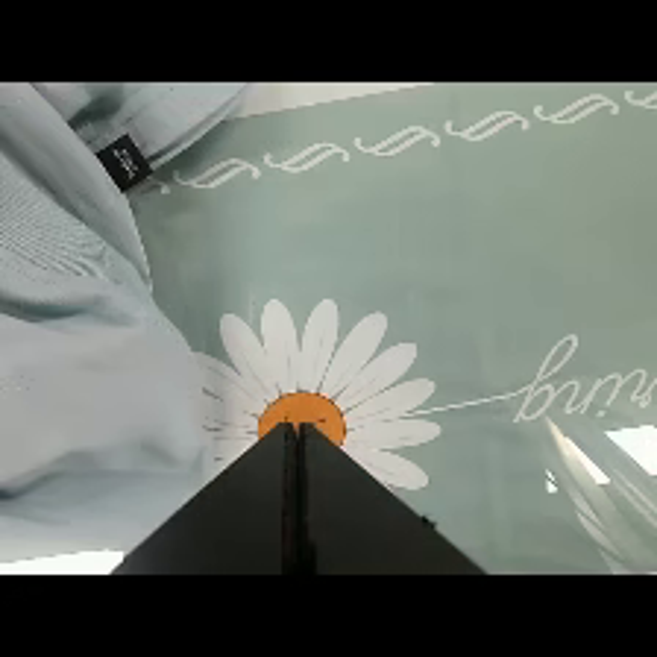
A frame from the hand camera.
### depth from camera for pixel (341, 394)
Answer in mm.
302

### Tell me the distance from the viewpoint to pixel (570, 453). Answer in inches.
12.5

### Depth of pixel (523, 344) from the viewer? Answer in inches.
11.8

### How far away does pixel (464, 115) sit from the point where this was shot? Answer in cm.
27.0

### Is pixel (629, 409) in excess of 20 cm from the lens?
Yep

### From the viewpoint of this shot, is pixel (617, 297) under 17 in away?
Yep

